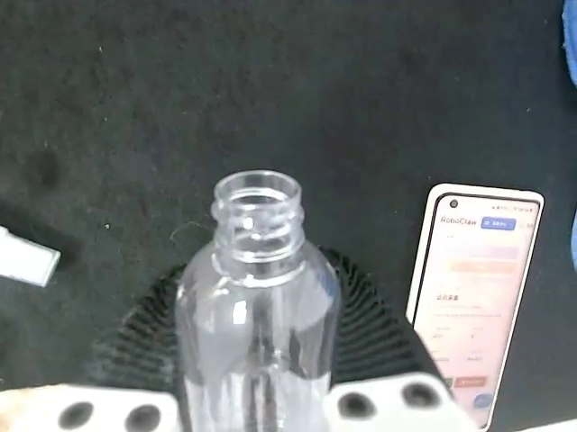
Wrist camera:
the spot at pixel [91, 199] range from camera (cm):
19.6
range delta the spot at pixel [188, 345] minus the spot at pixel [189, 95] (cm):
-9.7
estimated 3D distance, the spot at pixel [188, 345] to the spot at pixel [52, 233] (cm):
13.2
